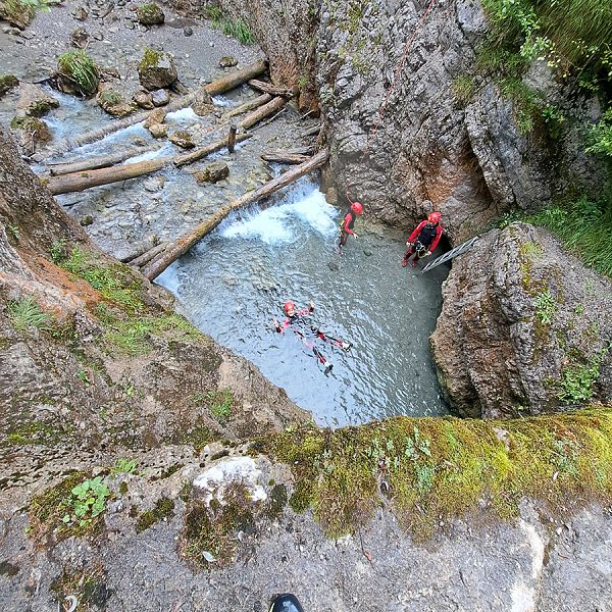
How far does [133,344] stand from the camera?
511 cm

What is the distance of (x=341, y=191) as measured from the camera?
36.8ft

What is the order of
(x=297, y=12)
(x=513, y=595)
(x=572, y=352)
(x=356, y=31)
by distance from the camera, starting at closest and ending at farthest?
1. (x=513, y=595)
2. (x=572, y=352)
3. (x=356, y=31)
4. (x=297, y=12)

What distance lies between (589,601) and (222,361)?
4813 millimetres

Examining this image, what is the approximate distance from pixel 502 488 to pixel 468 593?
84 centimetres

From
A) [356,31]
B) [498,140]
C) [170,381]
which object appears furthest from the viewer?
[356,31]

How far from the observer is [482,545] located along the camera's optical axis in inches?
116

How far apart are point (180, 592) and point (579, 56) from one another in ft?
30.9

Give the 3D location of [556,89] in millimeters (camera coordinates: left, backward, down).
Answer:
(-4771, -7145, -4130)

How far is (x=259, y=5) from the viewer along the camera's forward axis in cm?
1394

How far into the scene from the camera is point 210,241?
31.1 feet

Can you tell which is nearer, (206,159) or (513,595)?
(513,595)

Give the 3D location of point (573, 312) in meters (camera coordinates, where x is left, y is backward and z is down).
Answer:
(-4.55, -6.37, 0.11)

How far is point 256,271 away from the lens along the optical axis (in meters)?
9.12

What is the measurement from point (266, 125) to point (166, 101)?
11.0 ft

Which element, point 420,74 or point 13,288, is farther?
point 420,74

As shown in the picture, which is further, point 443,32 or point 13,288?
point 443,32

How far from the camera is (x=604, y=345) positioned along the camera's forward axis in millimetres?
5984

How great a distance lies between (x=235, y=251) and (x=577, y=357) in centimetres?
737

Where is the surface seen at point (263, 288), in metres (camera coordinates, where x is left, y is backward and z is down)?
(1.00, -8.84, -0.42)

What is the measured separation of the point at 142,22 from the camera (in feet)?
47.3

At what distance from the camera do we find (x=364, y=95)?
10250mm

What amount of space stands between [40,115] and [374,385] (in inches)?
477
